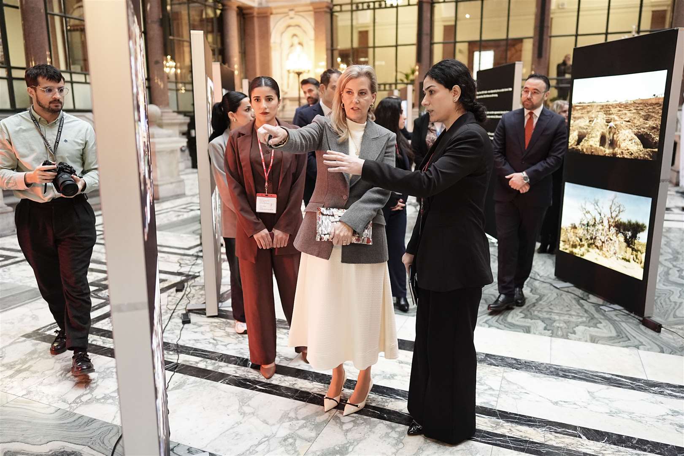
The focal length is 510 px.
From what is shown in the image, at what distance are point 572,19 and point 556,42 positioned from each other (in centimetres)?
138

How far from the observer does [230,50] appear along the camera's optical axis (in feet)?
54.6

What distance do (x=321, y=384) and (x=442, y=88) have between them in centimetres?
181

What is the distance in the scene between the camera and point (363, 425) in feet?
8.29

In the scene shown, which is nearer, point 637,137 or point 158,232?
point 637,137

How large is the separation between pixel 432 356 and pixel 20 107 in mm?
9465

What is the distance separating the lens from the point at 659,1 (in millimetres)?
16406

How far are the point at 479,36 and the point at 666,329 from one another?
17042 millimetres

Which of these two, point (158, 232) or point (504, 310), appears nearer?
point (504, 310)

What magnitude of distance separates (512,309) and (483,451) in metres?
2.02

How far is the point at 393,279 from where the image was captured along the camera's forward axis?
4113mm

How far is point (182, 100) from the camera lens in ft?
50.8

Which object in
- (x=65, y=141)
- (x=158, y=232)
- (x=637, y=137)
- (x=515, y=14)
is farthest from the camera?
(x=515, y=14)

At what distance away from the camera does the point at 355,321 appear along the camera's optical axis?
97.5 inches

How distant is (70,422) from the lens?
259 centimetres

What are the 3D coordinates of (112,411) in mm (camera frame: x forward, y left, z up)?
(2697, 1226, -981)

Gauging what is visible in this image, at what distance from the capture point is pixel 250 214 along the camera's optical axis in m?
2.83

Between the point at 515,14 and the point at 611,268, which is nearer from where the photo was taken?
the point at 611,268

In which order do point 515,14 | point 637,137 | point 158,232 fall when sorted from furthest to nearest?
point 515,14, point 158,232, point 637,137

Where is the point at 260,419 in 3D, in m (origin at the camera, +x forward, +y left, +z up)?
(2.58, 0.41, -0.98)

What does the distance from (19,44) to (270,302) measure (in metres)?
8.53

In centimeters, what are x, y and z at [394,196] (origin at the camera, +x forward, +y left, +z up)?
(376, -39, 24)

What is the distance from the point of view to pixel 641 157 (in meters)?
3.81
